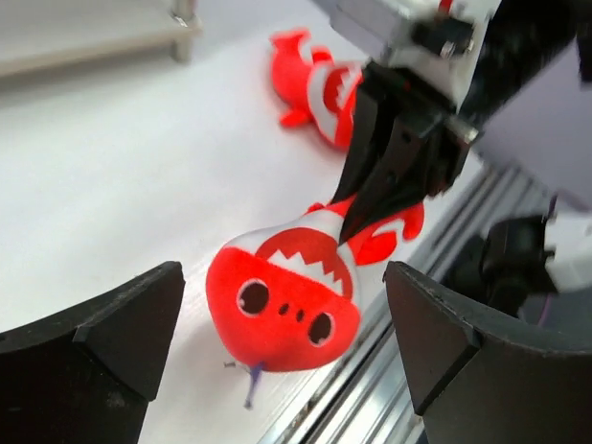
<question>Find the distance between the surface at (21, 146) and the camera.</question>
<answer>0.403 m</answer>
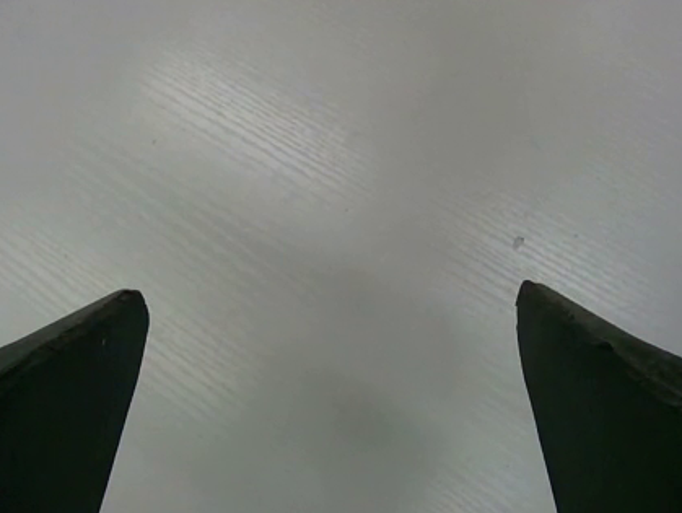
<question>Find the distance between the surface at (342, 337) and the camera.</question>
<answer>0.296 m</answer>
